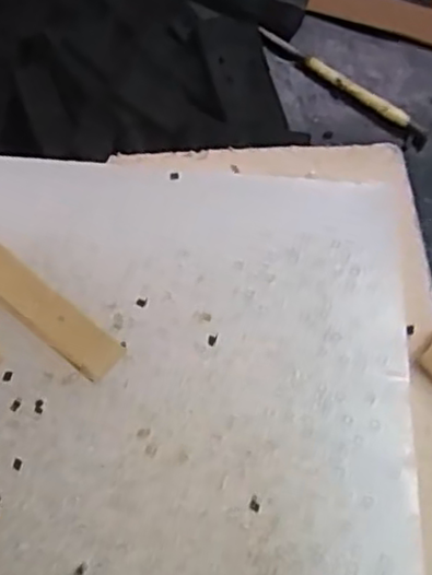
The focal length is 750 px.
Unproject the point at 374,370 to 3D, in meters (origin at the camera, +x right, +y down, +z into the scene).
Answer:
(0.054, 0.028, 0.270)

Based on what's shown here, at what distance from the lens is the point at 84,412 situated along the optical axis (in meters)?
0.252

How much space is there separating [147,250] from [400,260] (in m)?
0.100

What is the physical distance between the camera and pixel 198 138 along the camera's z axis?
12.52 inches

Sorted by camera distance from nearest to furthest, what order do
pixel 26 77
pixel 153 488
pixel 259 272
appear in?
1. pixel 153 488
2. pixel 259 272
3. pixel 26 77

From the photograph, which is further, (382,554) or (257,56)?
(257,56)

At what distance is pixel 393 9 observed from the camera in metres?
0.376

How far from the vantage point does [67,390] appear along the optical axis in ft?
0.830

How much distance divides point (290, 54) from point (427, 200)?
3.72 inches

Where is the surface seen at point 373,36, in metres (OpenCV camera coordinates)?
(0.077, -0.124, 0.373)

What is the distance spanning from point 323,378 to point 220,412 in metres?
0.037

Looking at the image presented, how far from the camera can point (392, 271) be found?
29.5 cm

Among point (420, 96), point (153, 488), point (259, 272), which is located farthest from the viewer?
point (420, 96)

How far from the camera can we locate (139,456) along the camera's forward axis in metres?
0.250

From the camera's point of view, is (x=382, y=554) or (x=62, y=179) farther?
(x=62, y=179)

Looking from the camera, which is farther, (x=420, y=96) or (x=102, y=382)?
(x=420, y=96)

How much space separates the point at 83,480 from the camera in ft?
0.814

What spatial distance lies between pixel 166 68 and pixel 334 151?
8.7cm

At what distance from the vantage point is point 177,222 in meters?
0.281

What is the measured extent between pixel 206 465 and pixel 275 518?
0.089 ft

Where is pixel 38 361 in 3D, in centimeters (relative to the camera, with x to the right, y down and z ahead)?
(-6.0, 2.5, 25.3)

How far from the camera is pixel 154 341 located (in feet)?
0.862

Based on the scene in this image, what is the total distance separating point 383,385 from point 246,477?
0.057 m
